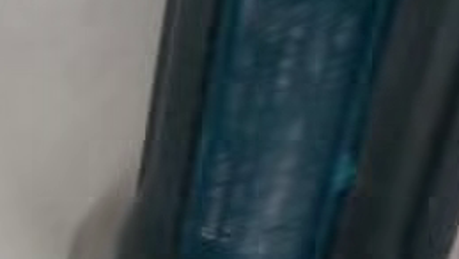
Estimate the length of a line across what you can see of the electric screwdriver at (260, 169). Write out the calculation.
Actual size ≈ 3.4 cm
Edges: (146, 138), (455, 224)
Size in the image = √((455 − 146)² + (224 − 138)²) = 321 px
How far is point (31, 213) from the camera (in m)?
0.100
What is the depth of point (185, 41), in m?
0.065
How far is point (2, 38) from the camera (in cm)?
8.9
